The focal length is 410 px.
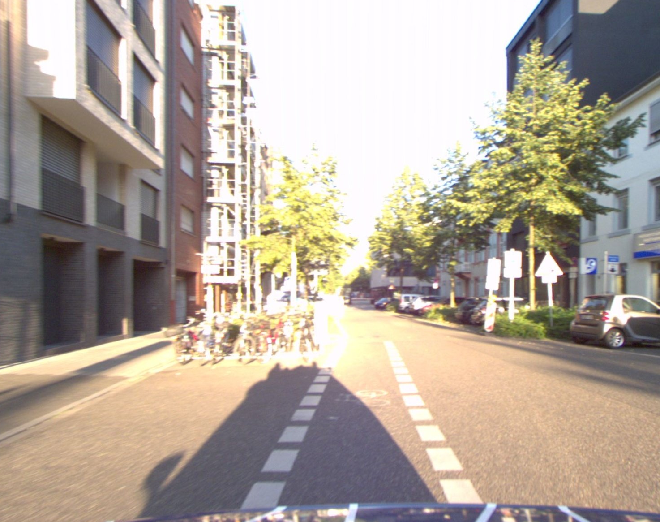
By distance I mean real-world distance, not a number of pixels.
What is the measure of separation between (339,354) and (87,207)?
7987 mm

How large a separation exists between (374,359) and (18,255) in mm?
8112

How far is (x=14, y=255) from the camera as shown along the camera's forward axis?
9.04 meters

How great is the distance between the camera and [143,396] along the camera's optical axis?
6.81 metres

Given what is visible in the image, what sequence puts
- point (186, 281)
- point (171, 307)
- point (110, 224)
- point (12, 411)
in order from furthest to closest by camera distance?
point (186, 281) → point (171, 307) → point (110, 224) → point (12, 411)

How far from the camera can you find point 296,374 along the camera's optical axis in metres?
8.26

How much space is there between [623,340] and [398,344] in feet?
20.6

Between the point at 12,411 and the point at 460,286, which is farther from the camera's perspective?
the point at 460,286

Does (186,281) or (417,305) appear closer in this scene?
(186,281)

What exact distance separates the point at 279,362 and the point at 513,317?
1076 centimetres

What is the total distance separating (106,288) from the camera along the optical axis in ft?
44.8

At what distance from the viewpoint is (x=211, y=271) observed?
21921 mm

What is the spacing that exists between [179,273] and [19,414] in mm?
16069

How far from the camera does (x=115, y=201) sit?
1392 cm

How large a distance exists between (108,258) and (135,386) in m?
7.46

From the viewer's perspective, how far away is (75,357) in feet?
34.5

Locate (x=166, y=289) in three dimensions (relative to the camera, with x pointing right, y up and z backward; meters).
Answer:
(-6.62, -1.23, -17.14)

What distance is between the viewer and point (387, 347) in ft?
39.8

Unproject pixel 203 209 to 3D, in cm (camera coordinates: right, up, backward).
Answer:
(-655, 259, -2221)

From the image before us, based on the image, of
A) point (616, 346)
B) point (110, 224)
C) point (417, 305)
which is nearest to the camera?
point (616, 346)

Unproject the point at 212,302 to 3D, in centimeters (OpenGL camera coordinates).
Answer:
(-609, -226, -2168)

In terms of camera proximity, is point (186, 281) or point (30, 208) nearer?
point (30, 208)

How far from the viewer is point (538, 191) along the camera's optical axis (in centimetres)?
1535
